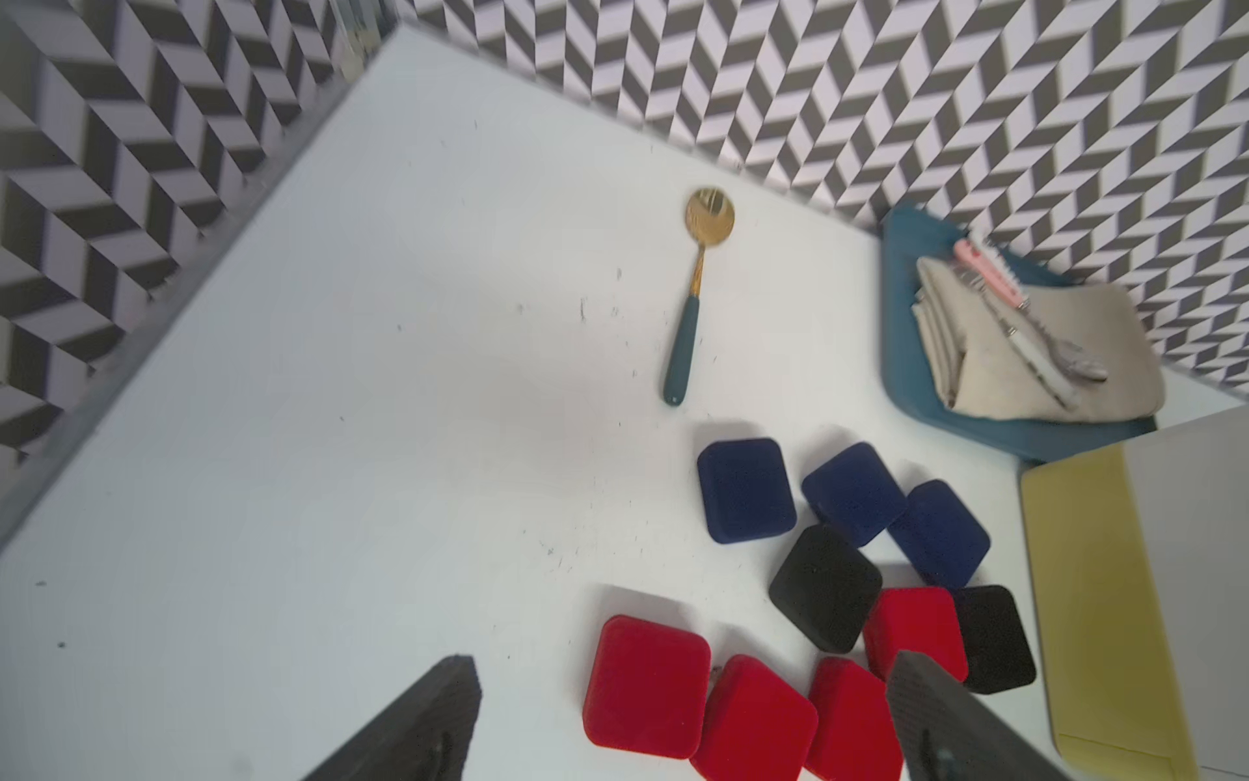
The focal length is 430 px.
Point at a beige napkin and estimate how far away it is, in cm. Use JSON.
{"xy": [986, 383], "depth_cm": 36.5}
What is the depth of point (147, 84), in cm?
24.4
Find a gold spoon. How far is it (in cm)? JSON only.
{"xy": [709, 209], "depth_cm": 39.0}
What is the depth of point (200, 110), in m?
0.27
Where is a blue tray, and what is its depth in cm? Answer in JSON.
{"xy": [917, 234], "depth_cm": 42.8}
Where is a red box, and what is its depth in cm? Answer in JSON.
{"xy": [761, 720], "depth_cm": 23.8}
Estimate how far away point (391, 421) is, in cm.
26.1
